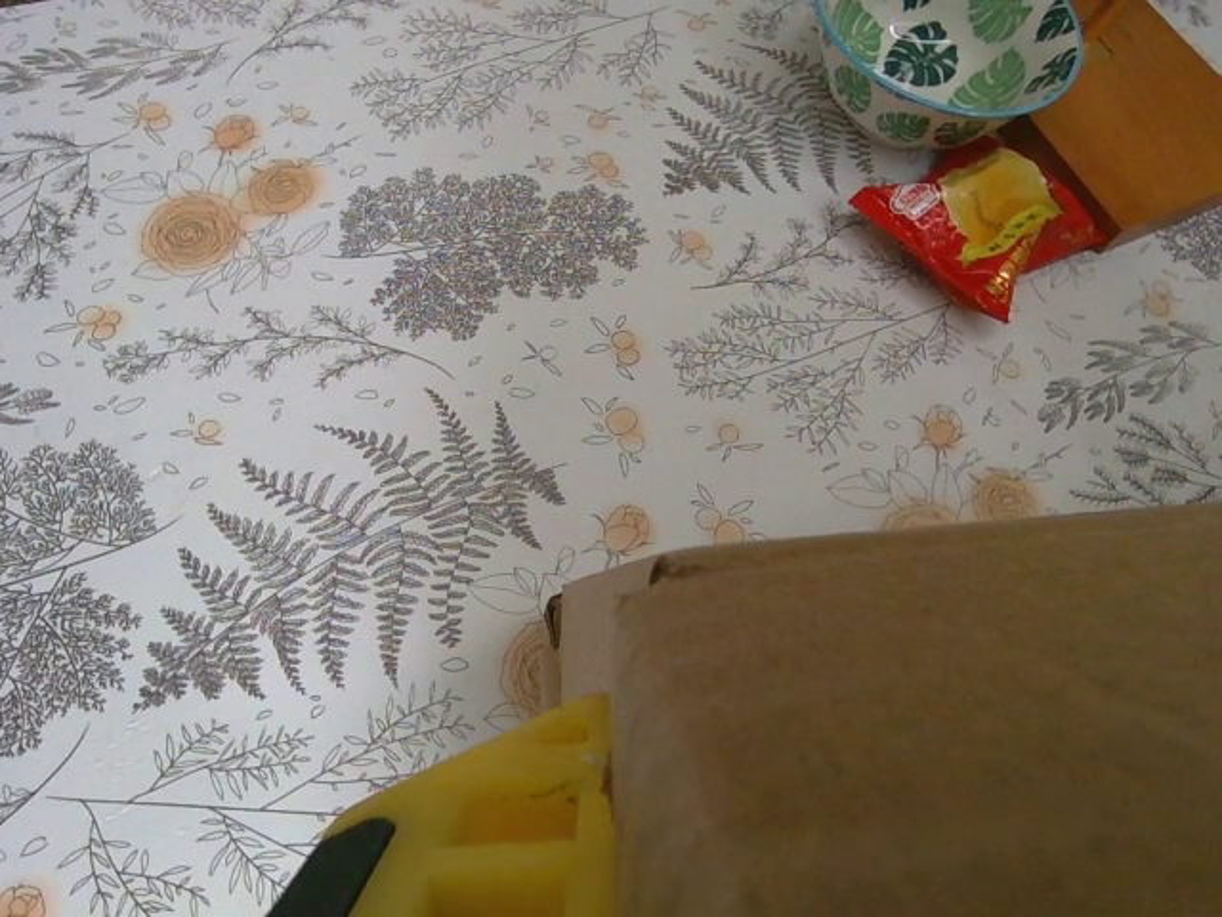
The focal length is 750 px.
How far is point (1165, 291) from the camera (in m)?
0.348
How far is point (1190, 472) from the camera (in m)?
0.312
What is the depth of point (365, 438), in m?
0.283
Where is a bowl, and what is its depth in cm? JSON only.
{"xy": [927, 71], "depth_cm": 37.4}
